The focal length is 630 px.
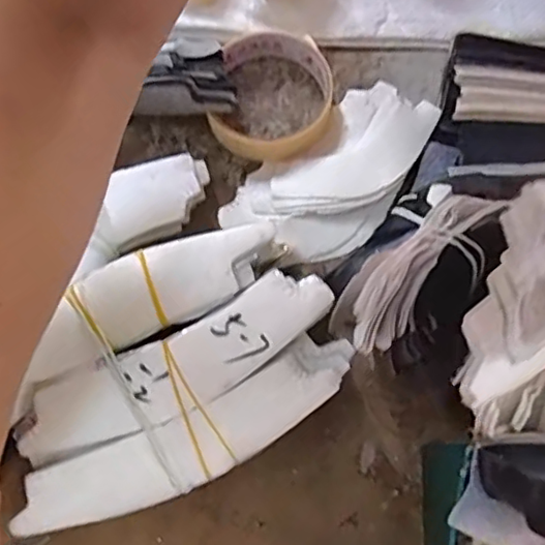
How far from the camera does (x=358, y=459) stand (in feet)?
1.175

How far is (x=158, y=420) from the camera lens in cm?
29.0

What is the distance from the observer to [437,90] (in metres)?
0.423

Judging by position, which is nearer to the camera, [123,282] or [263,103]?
[123,282]

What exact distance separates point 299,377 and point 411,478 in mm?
105

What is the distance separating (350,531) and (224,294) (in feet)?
0.502

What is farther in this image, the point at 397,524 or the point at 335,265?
the point at 335,265

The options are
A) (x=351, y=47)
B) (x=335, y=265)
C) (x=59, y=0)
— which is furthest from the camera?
(x=351, y=47)

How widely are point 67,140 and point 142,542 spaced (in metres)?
0.239

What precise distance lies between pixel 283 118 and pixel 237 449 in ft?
0.744

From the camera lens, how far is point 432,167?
39.8 centimetres

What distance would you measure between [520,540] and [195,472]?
14.3 cm

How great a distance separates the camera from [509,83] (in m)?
0.376

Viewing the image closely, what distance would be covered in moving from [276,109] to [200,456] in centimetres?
23.9

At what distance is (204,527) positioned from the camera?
1.141 ft

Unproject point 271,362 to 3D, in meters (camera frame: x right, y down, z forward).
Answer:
(-0.001, 0.043, 0.298)

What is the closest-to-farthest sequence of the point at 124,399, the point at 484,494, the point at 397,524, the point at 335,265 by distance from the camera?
the point at 484,494
the point at 124,399
the point at 397,524
the point at 335,265

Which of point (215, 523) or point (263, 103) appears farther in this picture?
point (263, 103)

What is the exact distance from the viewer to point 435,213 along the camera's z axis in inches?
13.44

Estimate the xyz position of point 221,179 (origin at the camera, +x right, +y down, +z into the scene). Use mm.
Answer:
(-33, -61, 410)

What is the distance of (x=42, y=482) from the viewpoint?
280 millimetres

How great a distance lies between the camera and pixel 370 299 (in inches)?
12.48

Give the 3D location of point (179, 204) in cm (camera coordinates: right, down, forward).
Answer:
(-5.7, -4.1, 38.0)
